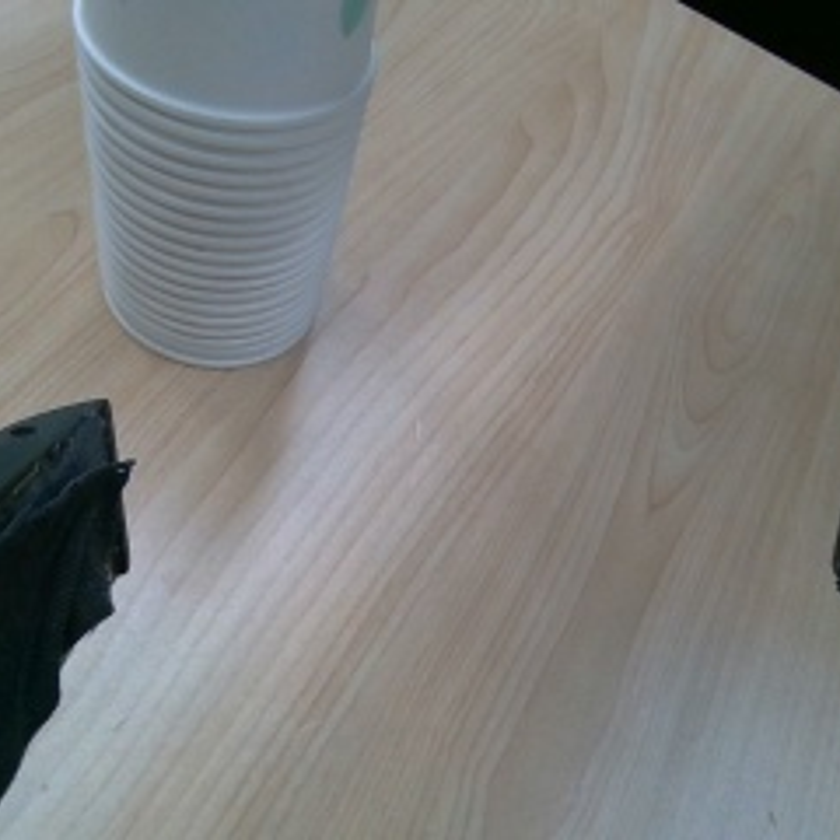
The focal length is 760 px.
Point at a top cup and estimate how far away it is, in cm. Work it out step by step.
Position in the image: (250, 61)
Opposite edges: (99, 63), (369, 63)
Apparent size = 369 - 99 = 270 px
Real size ~ 6.0 cm
Distance = focal length * real size / apparent size = 760 * 6.0 / 270 = 16.9 cm
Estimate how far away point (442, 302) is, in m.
0.283
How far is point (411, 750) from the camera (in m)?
0.195
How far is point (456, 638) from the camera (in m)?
0.214
